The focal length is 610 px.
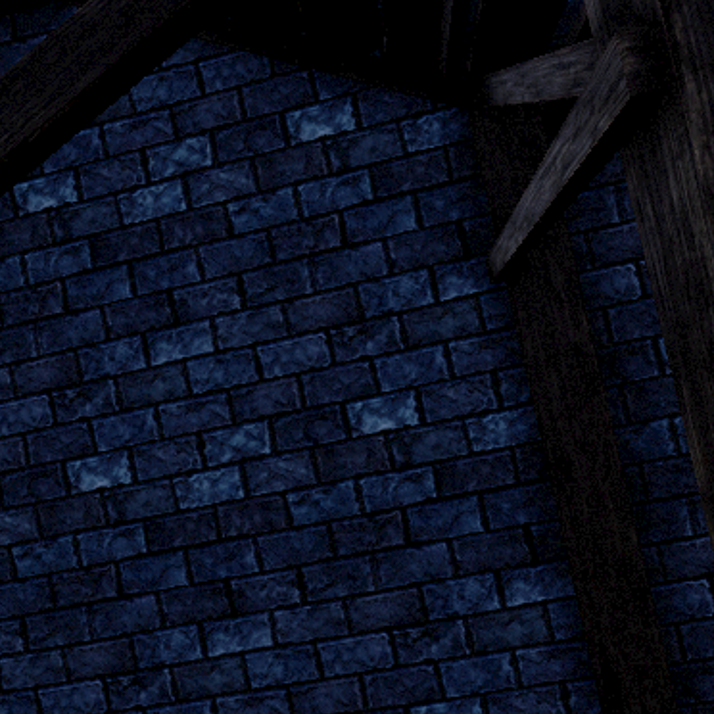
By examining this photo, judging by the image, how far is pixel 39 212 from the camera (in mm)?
3230

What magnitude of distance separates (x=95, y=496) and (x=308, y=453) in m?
1.14

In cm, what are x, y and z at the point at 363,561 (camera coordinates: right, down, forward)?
(3, 100, 298)

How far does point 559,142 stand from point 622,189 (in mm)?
1643

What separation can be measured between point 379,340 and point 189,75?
5.55 feet

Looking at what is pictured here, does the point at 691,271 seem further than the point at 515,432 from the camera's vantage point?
No

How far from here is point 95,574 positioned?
3097 mm

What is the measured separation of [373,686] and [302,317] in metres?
1.84

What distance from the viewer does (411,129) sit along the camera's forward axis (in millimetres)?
3084

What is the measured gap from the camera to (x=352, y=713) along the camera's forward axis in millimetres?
2950

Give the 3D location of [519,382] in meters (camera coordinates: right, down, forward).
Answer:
(0.78, 0.13, 2.97)

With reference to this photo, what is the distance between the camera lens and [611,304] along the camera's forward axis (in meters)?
2.96

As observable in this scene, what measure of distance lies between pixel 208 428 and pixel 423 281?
4.29ft

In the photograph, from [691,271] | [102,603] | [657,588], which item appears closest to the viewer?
[691,271]

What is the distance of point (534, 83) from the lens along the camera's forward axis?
2116 mm

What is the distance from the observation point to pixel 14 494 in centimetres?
316

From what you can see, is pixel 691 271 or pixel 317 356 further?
pixel 317 356

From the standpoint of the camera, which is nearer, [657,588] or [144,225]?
[657,588]

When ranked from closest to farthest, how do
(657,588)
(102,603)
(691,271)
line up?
1. (691,271)
2. (657,588)
3. (102,603)

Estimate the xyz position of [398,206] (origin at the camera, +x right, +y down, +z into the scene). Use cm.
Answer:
(20, -74, 307)

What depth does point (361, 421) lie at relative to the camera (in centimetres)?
302

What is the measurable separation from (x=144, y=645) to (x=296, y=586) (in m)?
0.85

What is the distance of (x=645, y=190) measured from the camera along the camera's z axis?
1.29 meters
